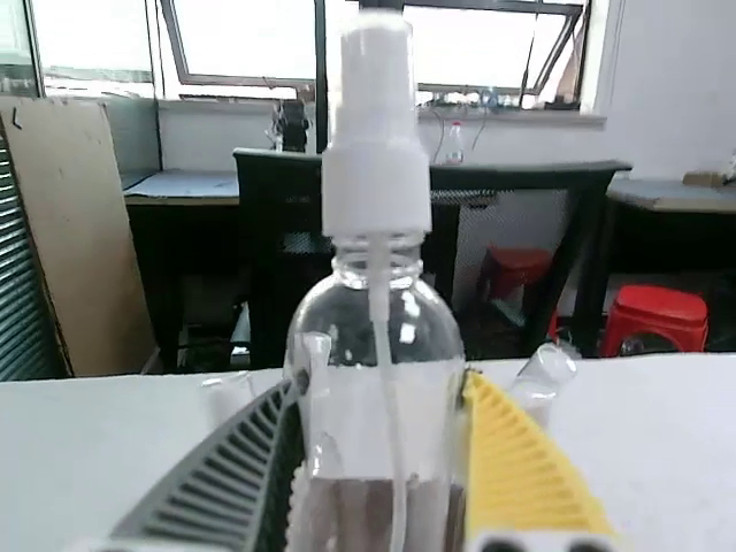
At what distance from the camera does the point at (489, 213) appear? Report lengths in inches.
25.4 in
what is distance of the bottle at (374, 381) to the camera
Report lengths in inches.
4.2 in
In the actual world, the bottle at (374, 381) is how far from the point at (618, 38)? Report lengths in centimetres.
236.5 cm
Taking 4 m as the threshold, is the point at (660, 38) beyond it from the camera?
no
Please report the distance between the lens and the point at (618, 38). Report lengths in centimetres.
203.4 cm
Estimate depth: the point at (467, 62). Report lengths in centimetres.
214.0 cm
